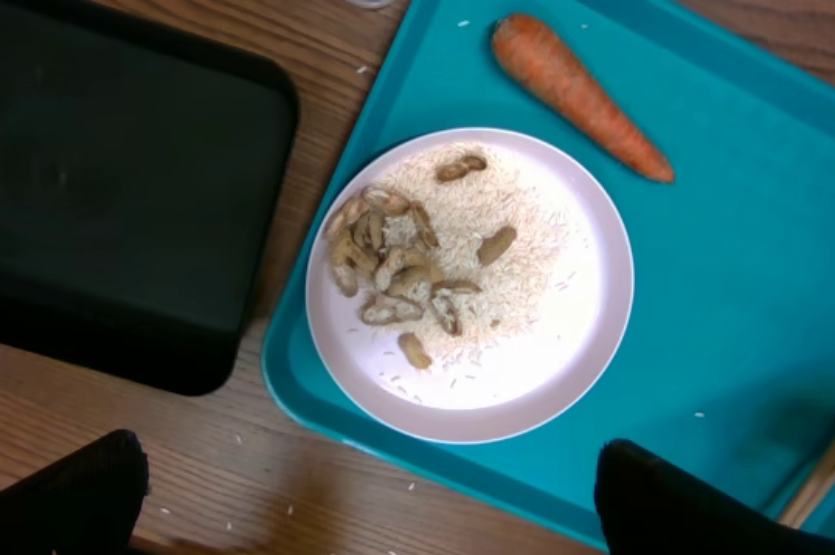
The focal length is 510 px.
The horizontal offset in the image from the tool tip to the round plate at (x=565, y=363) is 4.7 inches right.
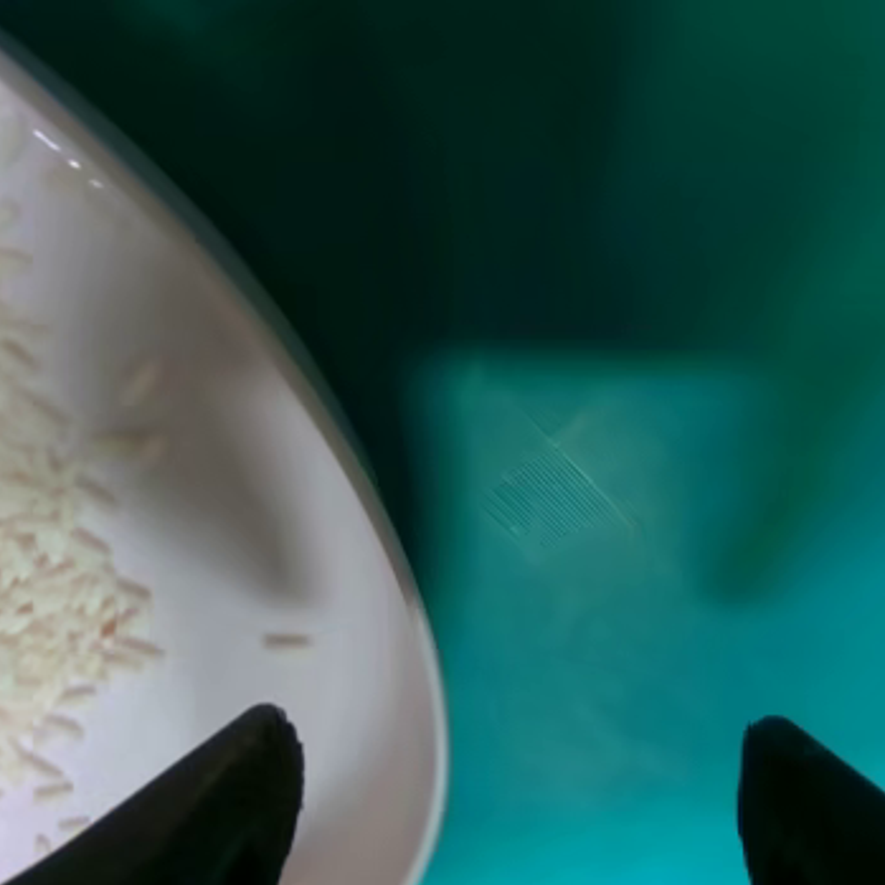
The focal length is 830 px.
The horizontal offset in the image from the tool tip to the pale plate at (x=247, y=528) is 1.2 inches left.
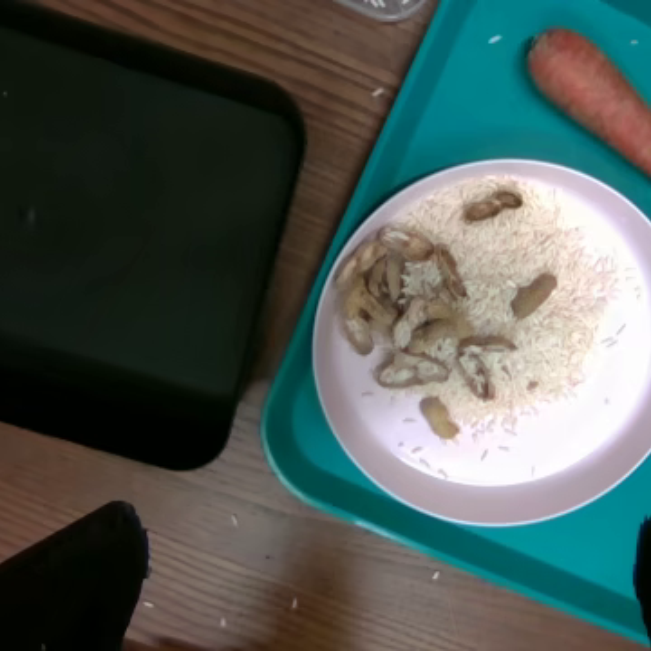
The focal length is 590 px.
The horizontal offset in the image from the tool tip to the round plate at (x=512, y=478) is 2.6 inches right.
